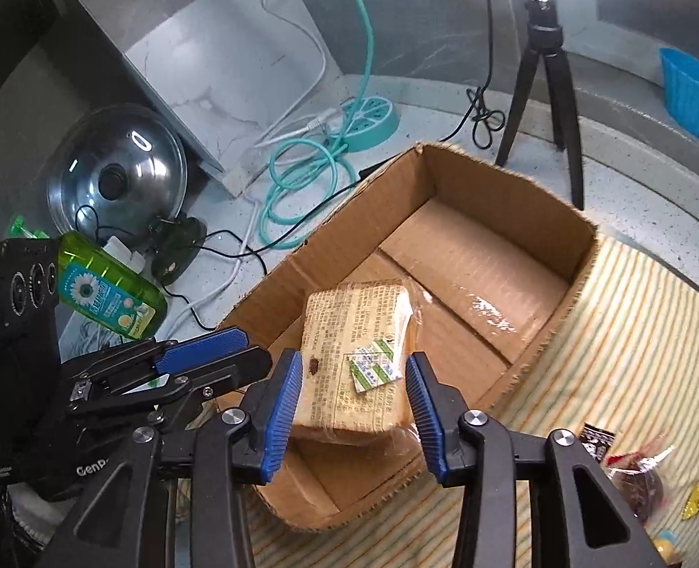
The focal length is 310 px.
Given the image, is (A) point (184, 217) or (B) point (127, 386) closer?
(B) point (127, 386)

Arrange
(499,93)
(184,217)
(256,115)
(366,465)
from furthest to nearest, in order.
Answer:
1. (184,217)
2. (256,115)
3. (499,93)
4. (366,465)

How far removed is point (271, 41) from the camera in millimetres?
382

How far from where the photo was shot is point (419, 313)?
0.730ft

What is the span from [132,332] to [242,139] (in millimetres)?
358

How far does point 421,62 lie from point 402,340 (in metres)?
0.406

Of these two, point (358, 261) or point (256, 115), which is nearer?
point (358, 261)

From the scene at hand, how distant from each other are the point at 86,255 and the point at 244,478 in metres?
0.407

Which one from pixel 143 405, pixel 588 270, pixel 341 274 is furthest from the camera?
pixel 341 274

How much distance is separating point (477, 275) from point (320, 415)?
0.154 m

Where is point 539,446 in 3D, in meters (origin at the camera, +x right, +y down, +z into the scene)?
(0.054, 0.046, 0.067)

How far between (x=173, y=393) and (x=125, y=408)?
0.024 m

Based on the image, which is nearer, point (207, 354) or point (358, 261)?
point (207, 354)

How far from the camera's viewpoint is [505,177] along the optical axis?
19.0cm

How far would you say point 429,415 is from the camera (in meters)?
0.083

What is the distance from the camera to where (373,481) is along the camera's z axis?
0.602 ft

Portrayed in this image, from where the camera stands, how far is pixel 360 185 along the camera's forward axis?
23.6cm

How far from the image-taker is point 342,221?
0.795 ft

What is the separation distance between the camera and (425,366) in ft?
0.355

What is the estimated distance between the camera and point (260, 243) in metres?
0.405

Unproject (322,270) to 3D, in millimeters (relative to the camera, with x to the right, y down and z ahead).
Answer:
(-22, -12, 256)

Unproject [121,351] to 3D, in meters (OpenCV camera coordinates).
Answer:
(-0.144, 0.043, 0.152)

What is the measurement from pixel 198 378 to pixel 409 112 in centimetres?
47.0
